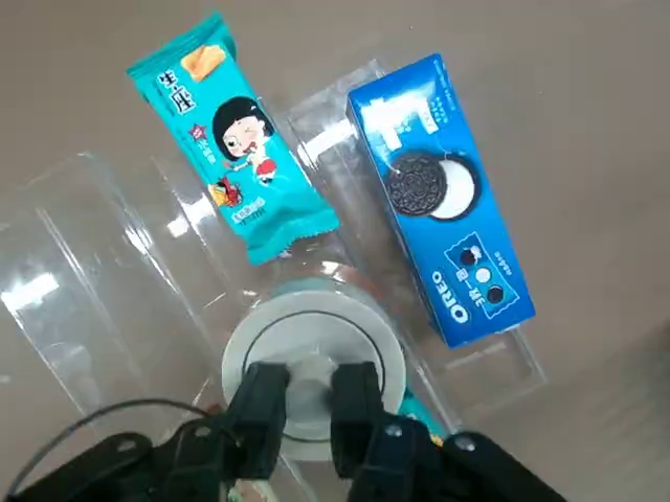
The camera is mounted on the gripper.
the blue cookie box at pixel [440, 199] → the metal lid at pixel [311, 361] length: 14.3 cm
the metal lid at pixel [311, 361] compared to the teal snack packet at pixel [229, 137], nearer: The metal lid
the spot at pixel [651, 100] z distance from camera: 32.4 cm
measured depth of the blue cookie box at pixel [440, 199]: 24.8 cm
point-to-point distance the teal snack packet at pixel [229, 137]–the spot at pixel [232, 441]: 14.6 cm
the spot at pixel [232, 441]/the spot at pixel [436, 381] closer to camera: The spot at pixel [232, 441]
